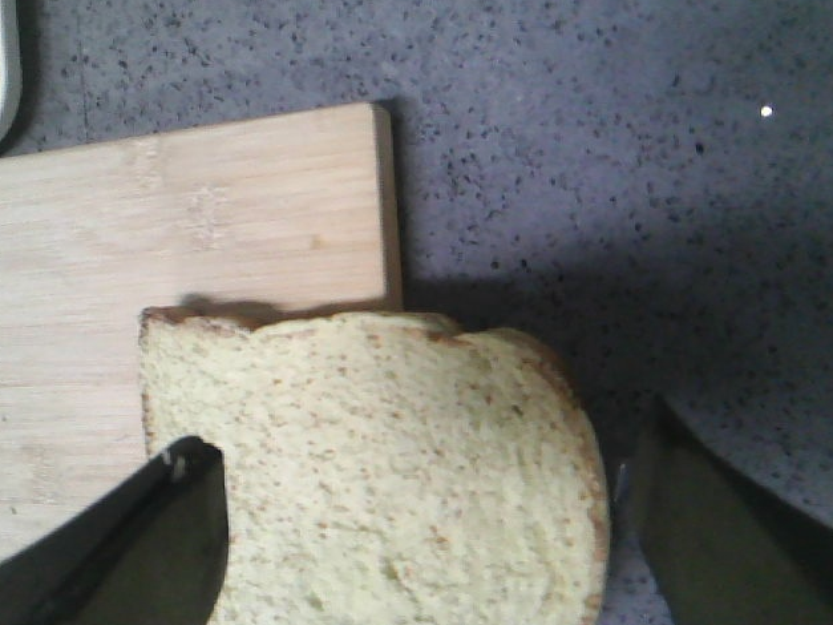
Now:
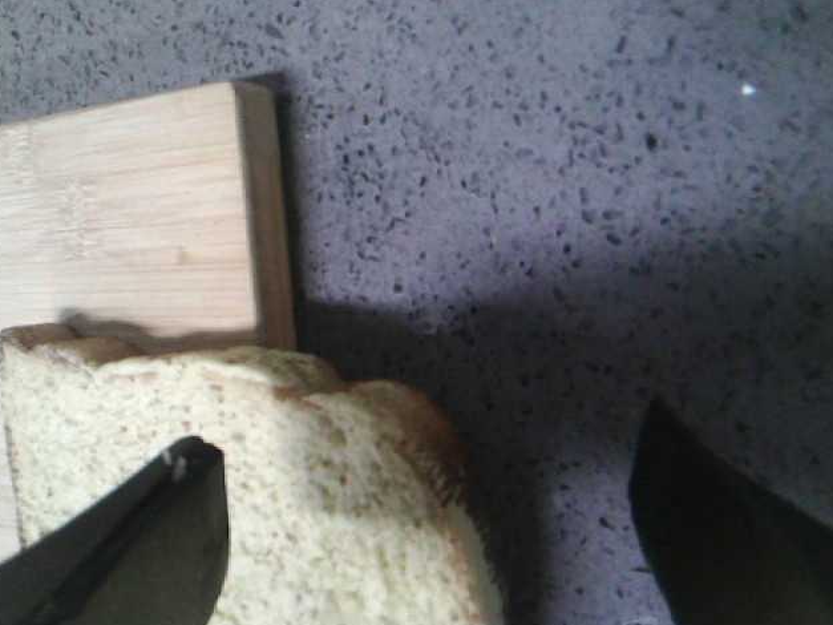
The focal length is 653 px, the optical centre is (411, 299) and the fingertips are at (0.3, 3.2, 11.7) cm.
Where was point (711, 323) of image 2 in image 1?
[748, 275]
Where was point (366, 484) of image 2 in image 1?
[509, 400]
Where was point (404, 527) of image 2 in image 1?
[541, 430]
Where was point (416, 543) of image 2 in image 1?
[550, 441]
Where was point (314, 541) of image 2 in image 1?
[460, 453]
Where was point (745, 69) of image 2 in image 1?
[765, 98]
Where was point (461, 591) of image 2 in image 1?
[589, 474]
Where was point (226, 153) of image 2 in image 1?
[363, 158]
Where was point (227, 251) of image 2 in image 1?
[360, 237]
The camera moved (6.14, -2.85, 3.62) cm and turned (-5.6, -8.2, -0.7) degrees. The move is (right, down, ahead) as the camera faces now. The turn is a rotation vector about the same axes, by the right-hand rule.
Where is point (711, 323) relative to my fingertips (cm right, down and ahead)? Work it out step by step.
In image 1: (748, 275)
Lens distortion: small
With the camera's turn undone = (748, 275) rotated by (5.6, 8.2, 0.7) degrees = (881, 211)
Disparity in x = 881 − 711 = 170 px
Pixels from centre = 881 − 411 = 470 px
Depth = (focal length × move right − pixels from centre × move ahead) / disparity = (653 × 6.14 − 470 × 3.62) / 170 = (4009.42 − 1701.4) / 170 = 2308.02 / 170 = 13.6 cm
Right of the camera = (x − centre x) × depth / focal length = (711 − 411) × 13.6 / 653 = 6.2 cm
Down from the camera = (y − centre y) × depth / focal length = (323 − 299) × 13.6 / 653 = 0.5 cm
From the fingertips = (right, down, depth) − fingertips = (6.2, 0.5, 13.6) − (0.3, 3.2, 11.7) = (5.9, -2.7, 1.9) cm
Is that point where the fingertips would close? no
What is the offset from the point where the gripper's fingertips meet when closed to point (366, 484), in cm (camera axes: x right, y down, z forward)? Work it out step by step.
In image 1: (509, 400)
Lens distortion: small
With the camera's turn undone = (509, 400) rotated by (5.6, 8.2, 0.7) degrees = (605, 339)
Disparity in x = 605 − 366 = 239 px
Pixels from centre = 605 − 411 = 194 px
Depth = (focal length × move right − pixels from centre × move ahead) / disparity = (653 × 6.14 − 194 × 3.62) / 239 = (4009.42 − 702.28) / 239 = 3307.14 / 239 = 13.8 cm
Right of the camera = (x − centre x) × depth / focal length = (366 − 411) × 13.8 / 653 = -1.0 cm
Down from the camera = (y − centre y) × depth / focal length = (484 − 299) × 13.8 / 653 = 3.9 cm
From the fingertips = (right, down, depth) − fingertips = (-1.0, 3.9, 13.8) − (0.3, 3.2, 11.7) = (-1.3, 0.7, 2.1) cm
Is that point where the fingertips would close? no
